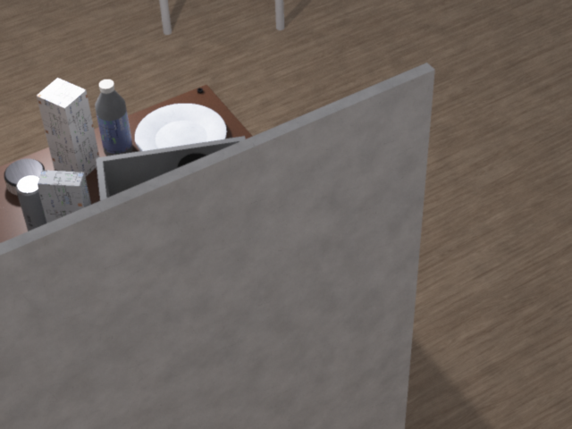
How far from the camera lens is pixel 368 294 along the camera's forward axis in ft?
6.533

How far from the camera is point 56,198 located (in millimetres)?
2160

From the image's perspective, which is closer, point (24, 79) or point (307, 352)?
point (307, 352)

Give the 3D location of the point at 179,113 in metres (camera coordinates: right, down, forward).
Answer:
(-0.236, -0.225, 2.504)

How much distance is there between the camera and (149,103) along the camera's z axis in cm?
355.9

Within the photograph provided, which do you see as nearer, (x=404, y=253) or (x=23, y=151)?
(x=404, y=253)

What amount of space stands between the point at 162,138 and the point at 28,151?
1.088 m

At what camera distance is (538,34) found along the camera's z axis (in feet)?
12.293

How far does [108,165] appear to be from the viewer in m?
2.254

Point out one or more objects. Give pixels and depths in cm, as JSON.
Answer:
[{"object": "box", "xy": [69, 127], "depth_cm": 226.9}, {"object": "bottle", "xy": [113, 121], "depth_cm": 234.7}]

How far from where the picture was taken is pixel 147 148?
7.948ft

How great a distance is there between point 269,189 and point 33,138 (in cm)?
195.0

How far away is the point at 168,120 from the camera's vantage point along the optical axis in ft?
8.184

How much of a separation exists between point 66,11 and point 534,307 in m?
1.950

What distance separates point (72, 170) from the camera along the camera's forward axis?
7.766 ft

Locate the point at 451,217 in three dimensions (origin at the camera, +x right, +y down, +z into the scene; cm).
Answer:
(46.6, 0.9, 317.8)

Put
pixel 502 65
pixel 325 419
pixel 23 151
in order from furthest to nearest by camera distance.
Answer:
1. pixel 502 65
2. pixel 23 151
3. pixel 325 419

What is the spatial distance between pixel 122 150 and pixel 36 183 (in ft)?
0.904
